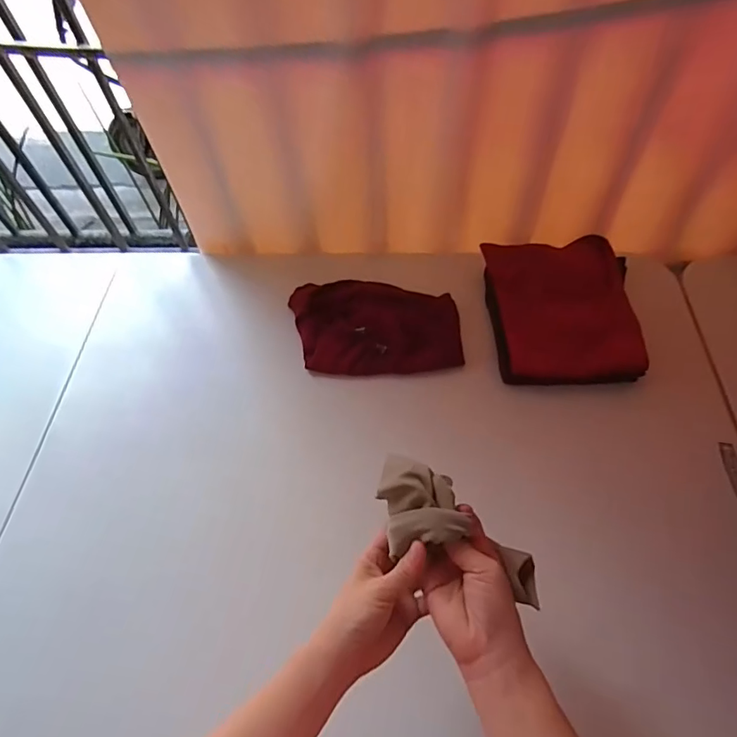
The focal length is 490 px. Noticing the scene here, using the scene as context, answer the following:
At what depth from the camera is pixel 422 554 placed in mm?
375

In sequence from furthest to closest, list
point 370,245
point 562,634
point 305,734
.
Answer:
1. point 370,245
2. point 562,634
3. point 305,734

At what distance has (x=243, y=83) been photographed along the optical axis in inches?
23.09

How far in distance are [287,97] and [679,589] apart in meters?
0.743

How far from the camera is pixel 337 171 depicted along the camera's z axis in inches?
27.60

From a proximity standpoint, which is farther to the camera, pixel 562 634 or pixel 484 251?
pixel 484 251

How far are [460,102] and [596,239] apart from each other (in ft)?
0.960

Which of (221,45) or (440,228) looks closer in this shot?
(221,45)

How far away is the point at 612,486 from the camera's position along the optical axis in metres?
0.625

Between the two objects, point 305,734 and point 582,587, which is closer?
point 305,734

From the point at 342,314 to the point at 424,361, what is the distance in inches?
5.42

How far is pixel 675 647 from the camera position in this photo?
542 mm

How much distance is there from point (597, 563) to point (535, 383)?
9.41 inches

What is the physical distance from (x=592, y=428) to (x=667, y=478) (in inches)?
3.98

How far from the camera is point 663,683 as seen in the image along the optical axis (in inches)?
20.94

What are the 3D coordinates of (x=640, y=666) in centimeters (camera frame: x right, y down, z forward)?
(30.6, 33.5, 54.9)

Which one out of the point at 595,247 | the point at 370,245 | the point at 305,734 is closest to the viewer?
the point at 305,734

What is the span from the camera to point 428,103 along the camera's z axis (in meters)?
0.615

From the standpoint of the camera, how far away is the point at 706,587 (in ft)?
1.793

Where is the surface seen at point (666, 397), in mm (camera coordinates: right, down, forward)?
(389, 38, 638)

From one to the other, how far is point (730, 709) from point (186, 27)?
0.921 metres

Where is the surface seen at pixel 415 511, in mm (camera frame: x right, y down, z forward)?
(37, 114, 387)

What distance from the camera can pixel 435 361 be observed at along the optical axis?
695mm
